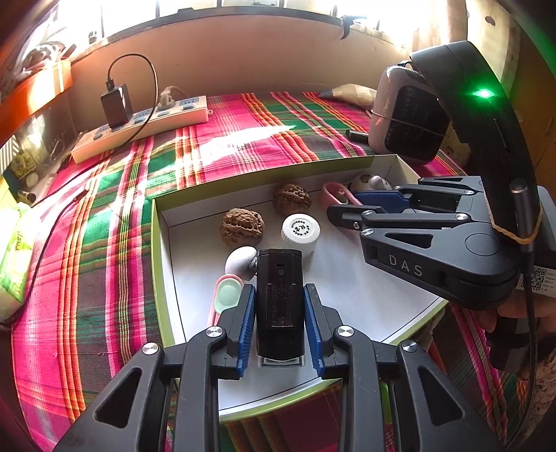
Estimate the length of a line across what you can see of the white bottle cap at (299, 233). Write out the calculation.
Actual size ~ 2.6 cm
Opposite edges: (281, 226), (317, 241)
Apparent size = sqrt((317 - 281)**2 + (241 - 226)**2) = 39 px
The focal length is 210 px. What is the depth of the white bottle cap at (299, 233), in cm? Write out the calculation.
Distance = focal length * actual size / apparent size = 210 * 2.6 / 39 = 14.0 cm
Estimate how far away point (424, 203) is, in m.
0.14
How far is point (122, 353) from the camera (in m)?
0.10
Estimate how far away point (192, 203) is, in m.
0.15
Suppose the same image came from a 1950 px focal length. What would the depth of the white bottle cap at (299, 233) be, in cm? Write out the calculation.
Distance = focal length * actual size / apparent size = 1950 * 2.6 / 39 = 130.0 cm
